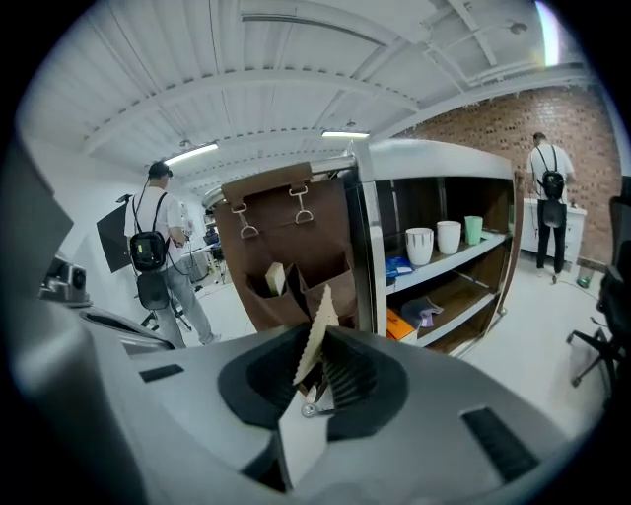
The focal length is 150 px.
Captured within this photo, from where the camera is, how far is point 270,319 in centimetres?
29.3

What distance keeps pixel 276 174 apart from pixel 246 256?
0.531 ft

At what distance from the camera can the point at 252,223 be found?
24.9 cm

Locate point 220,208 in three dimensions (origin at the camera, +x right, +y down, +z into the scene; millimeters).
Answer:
(-183, -81, 247)

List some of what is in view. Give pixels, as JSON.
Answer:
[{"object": "thin beige packet", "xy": [318, 321]}]

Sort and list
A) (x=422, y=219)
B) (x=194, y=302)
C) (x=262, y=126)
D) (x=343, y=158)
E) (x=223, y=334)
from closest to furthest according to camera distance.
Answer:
(x=343, y=158) < (x=422, y=219) < (x=194, y=302) < (x=223, y=334) < (x=262, y=126)

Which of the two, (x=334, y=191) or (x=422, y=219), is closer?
(x=334, y=191)

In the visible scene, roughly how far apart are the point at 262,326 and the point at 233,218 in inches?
10.03

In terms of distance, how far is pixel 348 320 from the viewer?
355mm

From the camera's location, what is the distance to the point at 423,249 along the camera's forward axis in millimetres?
343

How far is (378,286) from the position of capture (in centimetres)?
28.6

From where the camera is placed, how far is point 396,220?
707 mm

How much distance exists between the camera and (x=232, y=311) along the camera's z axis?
179.9cm

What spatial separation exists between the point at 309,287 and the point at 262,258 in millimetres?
112

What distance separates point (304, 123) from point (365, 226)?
371.8 centimetres

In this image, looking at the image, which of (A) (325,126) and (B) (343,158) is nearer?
(B) (343,158)

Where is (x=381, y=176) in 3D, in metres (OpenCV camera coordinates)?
(0.112, -0.132, 0.233)

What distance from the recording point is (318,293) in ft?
0.82
